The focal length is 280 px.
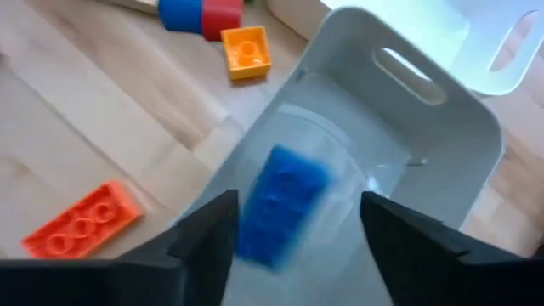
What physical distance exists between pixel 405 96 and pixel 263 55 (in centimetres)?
11.2

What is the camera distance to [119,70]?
0.21 metres

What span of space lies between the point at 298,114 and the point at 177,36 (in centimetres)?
11.8

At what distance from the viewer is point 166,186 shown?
21.4 cm

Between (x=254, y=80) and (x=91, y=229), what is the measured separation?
6.36 inches

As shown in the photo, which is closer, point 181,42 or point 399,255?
point 399,255

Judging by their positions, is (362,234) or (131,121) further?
(362,234)

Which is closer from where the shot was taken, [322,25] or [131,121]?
[322,25]

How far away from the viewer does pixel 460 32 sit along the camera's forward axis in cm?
26.1

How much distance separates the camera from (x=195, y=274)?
0.06 metres

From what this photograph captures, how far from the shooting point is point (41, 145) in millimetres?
201

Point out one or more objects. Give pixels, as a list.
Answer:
- blue block [280, 204]

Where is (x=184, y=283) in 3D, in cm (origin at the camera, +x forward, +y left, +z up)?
(5.8, 1.9, -2.7)

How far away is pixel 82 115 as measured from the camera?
20.7 centimetres

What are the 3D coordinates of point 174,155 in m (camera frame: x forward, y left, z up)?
(0.216, 0.079, -0.001)

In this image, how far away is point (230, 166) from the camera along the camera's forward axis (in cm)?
21.9

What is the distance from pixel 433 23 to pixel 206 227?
0.948 feet

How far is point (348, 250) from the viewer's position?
0.23m
